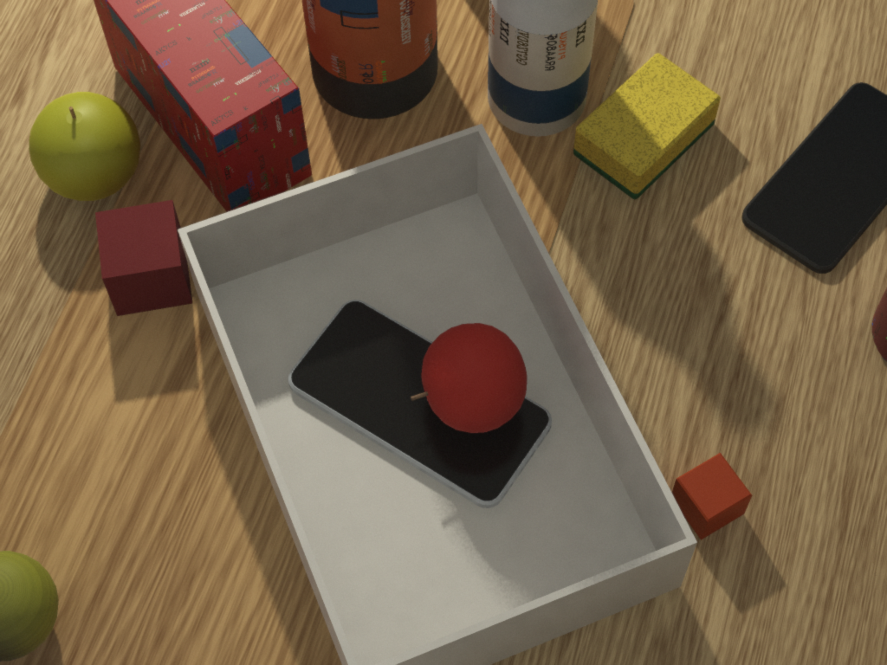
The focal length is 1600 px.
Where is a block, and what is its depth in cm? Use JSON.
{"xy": [143, 258], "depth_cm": 99.1}
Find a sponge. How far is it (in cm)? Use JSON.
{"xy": [646, 125], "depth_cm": 105.4}
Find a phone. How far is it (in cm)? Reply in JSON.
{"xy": [378, 405], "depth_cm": 98.4}
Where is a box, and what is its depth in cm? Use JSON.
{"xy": [211, 93], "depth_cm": 98.7}
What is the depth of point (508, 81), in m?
1.046
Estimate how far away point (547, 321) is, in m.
1.005
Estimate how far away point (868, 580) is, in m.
0.942
